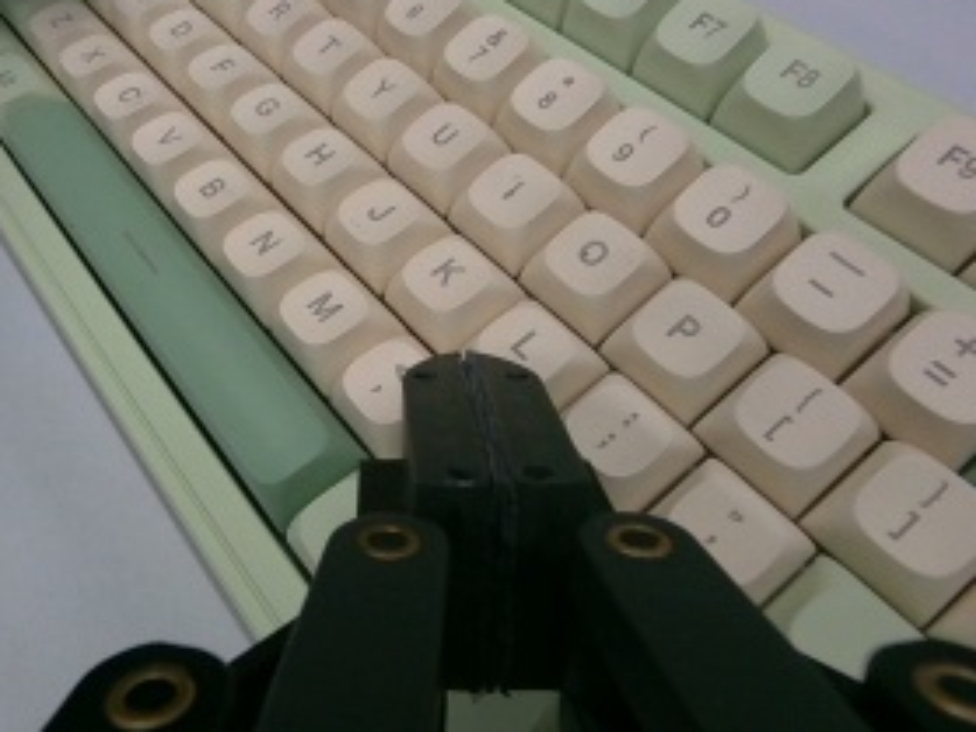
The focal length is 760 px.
the green space bar seen at (281, 439) depth (from camera) - 12 cm
straight-line distance the green space bar seen at (281, 439) to the keyboard seen at (334, 162) - 6 cm
